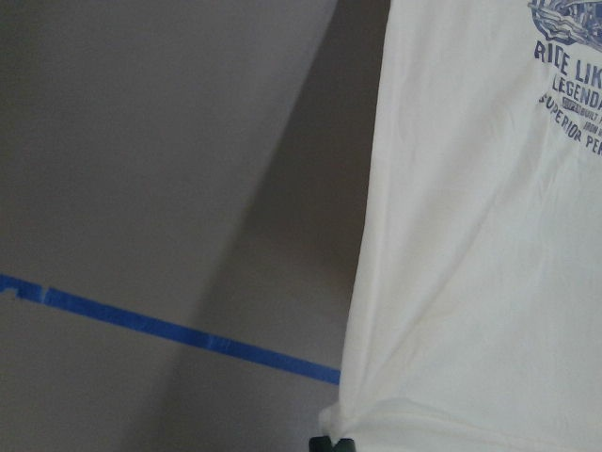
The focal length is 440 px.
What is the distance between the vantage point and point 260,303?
11.05 inches

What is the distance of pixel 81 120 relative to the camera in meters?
0.26

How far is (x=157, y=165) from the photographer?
0.876 feet

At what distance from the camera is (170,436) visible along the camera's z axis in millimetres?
263

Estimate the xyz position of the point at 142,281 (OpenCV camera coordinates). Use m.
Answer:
(-0.096, 0.032, 0.265)

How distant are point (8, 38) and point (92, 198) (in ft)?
0.32

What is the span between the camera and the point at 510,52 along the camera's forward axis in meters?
0.28

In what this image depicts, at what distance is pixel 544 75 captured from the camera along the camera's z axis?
11.21 inches

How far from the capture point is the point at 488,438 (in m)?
0.24

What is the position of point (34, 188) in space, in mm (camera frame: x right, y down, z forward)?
(-152, -23, 248)

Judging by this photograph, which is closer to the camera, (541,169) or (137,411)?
(137,411)

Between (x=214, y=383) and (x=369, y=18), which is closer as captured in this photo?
(x=214, y=383)

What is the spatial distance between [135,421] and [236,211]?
138 millimetres

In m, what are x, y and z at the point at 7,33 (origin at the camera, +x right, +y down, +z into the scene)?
(-0.164, -0.109, 0.242)

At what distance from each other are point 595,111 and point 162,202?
29.4cm

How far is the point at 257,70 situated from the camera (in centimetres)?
27.8

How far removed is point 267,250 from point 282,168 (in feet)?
0.18

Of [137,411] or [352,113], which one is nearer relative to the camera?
[137,411]

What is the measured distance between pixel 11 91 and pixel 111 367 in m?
0.17

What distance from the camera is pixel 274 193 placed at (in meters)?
0.28

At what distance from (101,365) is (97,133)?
13.6cm
